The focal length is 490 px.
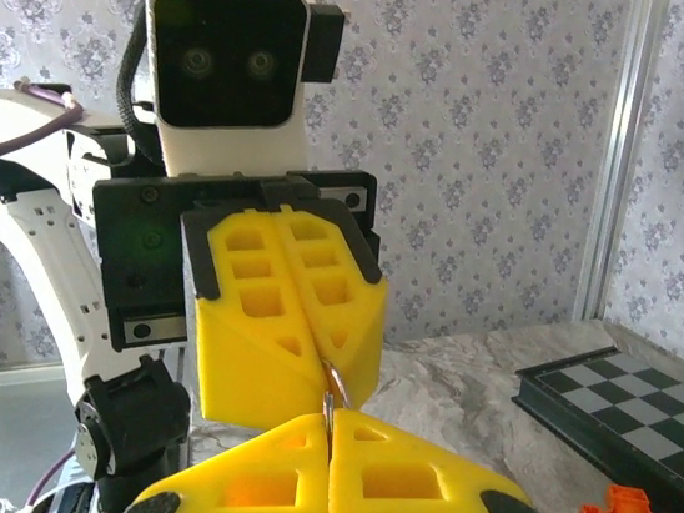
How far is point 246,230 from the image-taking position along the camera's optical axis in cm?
14.0

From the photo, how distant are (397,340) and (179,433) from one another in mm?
500

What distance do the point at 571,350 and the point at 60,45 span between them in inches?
33.07

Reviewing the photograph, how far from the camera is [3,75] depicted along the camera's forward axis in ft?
1.893

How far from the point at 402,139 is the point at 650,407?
473mm

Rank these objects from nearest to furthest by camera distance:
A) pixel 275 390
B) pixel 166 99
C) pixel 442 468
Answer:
1. pixel 442 468
2. pixel 275 390
3. pixel 166 99

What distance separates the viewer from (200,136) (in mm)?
157

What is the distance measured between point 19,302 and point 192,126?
66.2 centimetres

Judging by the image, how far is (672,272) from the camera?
2.573 feet

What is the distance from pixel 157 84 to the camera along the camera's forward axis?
0.139 meters

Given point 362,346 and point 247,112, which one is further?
point 247,112

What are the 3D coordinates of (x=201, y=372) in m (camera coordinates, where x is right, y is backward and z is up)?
(-0.034, -0.116, -0.028)

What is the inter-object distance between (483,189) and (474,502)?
79.2 centimetres

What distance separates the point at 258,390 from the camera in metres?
0.110

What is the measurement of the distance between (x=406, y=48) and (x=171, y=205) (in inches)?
24.94

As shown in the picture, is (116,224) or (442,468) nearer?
(442,468)

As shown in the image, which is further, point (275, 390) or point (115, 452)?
point (115, 452)

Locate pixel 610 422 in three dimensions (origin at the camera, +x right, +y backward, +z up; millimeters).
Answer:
(294, -542, -182)

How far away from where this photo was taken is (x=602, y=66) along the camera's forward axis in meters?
0.798

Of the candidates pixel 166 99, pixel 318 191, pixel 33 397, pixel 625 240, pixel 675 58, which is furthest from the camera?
pixel 625 240

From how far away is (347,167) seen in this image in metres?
0.733

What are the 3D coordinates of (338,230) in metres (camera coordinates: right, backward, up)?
(-0.001, -0.148, 0.008)

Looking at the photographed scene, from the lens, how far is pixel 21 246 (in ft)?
1.366
